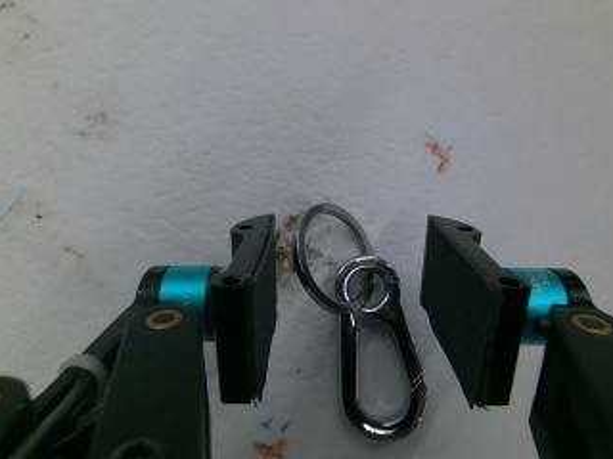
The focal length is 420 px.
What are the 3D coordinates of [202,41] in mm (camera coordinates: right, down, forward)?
(-35, -63, 139)

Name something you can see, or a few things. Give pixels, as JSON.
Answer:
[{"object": "key ring", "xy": [374, 352]}]

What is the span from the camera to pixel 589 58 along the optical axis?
0.140m

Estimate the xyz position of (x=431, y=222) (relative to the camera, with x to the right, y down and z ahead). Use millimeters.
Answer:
(29, -2, 95)

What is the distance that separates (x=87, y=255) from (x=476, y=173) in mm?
122

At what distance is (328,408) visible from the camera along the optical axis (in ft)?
0.379

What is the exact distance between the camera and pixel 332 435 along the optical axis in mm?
114

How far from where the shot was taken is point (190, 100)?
0.441ft

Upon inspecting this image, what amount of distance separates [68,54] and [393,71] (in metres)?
0.108

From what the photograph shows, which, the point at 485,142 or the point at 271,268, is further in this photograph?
the point at 485,142

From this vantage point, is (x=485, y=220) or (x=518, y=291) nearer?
(x=518, y=291)

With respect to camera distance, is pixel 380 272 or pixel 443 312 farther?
pixel 380 272

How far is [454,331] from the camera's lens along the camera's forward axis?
0.277 ft

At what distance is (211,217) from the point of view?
0.126 metres

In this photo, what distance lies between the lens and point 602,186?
13.0cm

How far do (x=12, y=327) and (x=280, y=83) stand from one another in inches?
4.28

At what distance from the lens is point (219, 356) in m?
0.075

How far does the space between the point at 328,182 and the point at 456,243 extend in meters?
0.054
